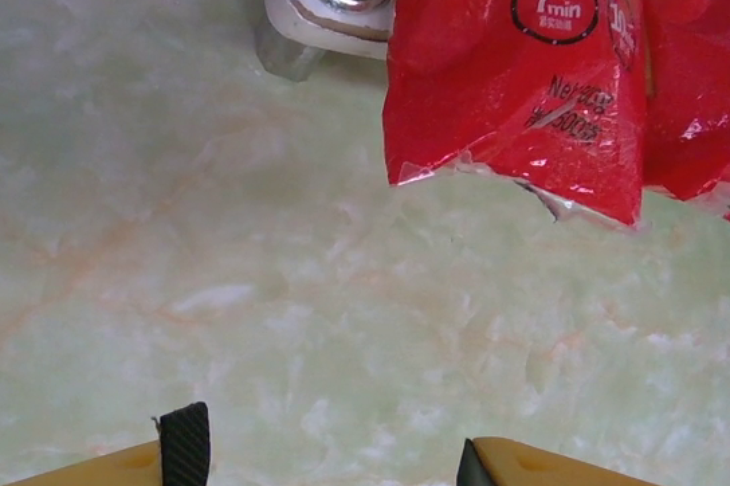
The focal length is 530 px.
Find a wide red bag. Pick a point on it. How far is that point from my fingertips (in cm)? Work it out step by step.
Where the fingertips would meet: pixel (336, 429), depth ≈ 9.5 cm
Wide red bag: pixel (515, 69), depth ≈ 12.4 cm
Ahead = object depth − fingertip depth = 12.4 − 9.5 = 2.9 cm
Right of the fingertips ≈ 4.3 cm
Down from the fingertips ≈ -7.6 cm
Straight-line distance = √(ahead² + right² + down²) = √(2.9² + 4.3² + (-7.6)²) = 9.2 cm
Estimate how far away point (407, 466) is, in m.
0.221
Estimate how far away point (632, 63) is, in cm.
13.8
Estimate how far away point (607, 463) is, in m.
0.262
